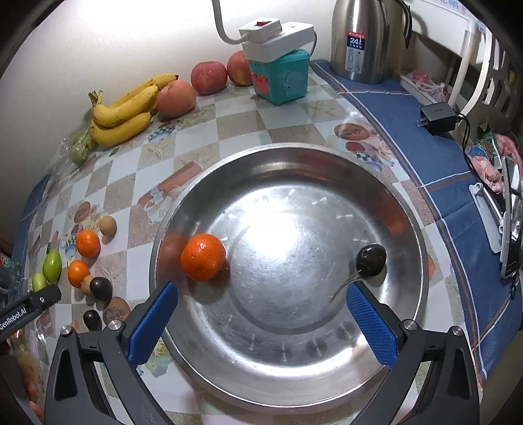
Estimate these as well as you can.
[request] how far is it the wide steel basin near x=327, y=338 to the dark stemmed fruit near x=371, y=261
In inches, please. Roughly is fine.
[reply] 3 inches or so.
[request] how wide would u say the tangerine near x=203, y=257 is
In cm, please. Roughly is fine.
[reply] My estimate is 3 centimeters.
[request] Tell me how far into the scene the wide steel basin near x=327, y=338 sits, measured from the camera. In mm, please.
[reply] It's about 139 millimeters away.
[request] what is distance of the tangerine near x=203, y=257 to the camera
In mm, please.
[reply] Maybe 146 millimeters.
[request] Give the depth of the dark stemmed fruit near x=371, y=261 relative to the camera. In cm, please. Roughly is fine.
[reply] Around 14 centimeters.
